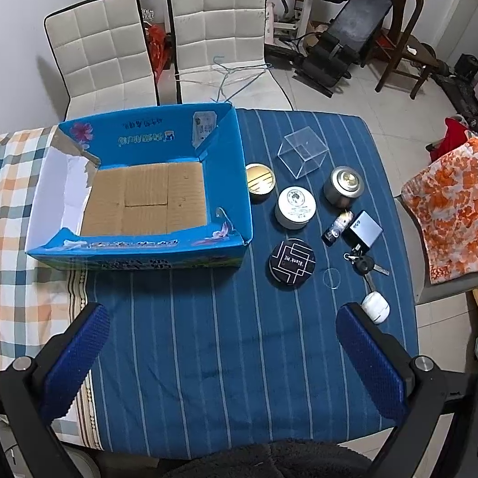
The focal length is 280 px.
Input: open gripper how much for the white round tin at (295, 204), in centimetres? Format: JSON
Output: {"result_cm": 7.3}
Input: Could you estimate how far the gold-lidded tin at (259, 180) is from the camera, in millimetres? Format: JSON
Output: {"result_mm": 521}
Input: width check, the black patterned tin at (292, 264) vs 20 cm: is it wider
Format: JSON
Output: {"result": false}
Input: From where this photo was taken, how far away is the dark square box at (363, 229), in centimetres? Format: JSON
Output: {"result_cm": 48.3}
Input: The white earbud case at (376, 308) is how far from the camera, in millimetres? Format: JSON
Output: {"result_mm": 432}
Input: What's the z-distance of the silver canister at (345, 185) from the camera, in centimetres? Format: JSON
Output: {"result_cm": 49.4}
